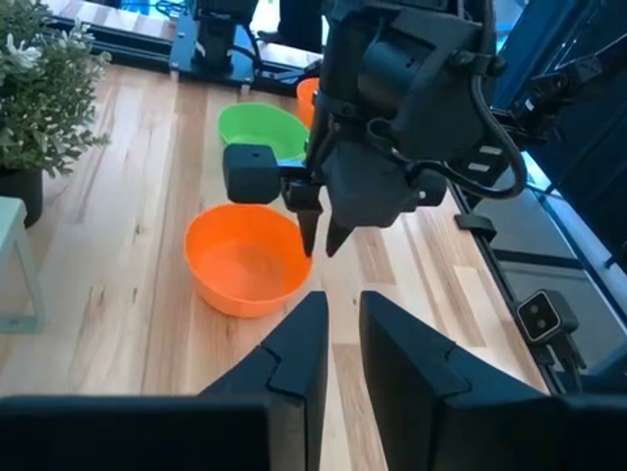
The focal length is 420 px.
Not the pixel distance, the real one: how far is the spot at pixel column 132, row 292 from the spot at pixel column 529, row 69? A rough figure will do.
3034 mm
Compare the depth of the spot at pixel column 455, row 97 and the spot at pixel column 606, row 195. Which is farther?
The spot at pixel column 606, row 195
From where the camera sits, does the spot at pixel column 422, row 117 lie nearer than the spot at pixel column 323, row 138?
Yes
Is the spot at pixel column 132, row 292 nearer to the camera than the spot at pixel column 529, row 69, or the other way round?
The spot at pixel column 132, row 292
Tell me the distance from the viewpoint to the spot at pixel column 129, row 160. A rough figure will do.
490 mm
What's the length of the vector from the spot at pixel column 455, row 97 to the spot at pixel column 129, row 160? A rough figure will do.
388 mm
